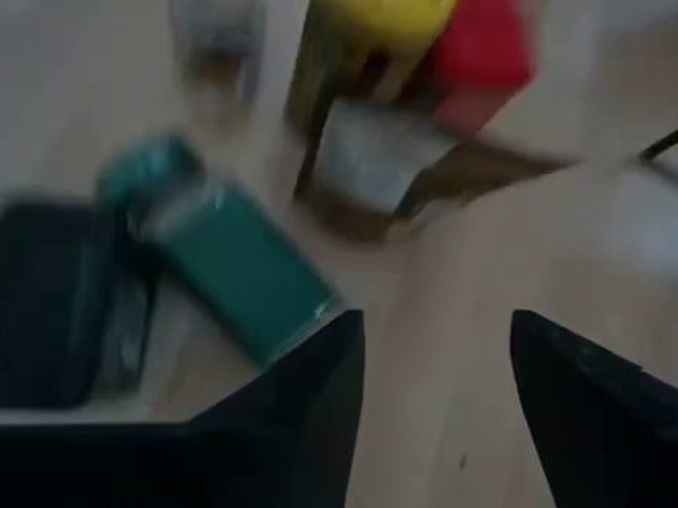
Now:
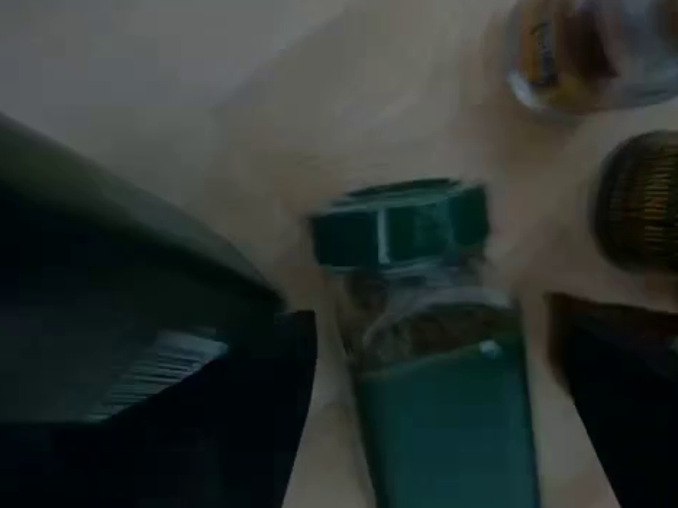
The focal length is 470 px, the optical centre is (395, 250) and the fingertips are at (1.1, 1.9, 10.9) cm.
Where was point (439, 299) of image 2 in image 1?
[184, 192]
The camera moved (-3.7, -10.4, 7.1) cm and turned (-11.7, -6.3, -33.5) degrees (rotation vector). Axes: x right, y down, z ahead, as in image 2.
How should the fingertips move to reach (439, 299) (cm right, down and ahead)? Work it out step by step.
Same point in image 1: (184, 192)
Lens distortion: small
Corrected for the turn = (184, 192) rotated by (11.7, 6.3, 33.5) degrees = (324, 2)
Shift in y = 2 - 299 = -297 px
Pixels from centre = 2 - 250 = -248 px
Depth = (focal length * move down - pixels from centre * move ahead) / shift = (470 * (-10.4) - (-248) * 7.1) / (-297) = (-4888 - (-1760.8)) / (-297) = -3127.2 / (-297) = 10.5 cm
Right of the camera = (x - centre x) * depth / focal length = (439 - 395) * 10.5 / 470 = 1.0 cm
Down from the camera = (y - centre y) * depth / focal length = (299 - 250) * 10.5 / 470 = 1.1 cm
Offset = (right, down, depth) - fingertips = (1.0, 1.1, 10.5) - (1.1, 1.9, 10.9) = (-0.1, -0.8, -0.4) cm
Between the fingers? yes
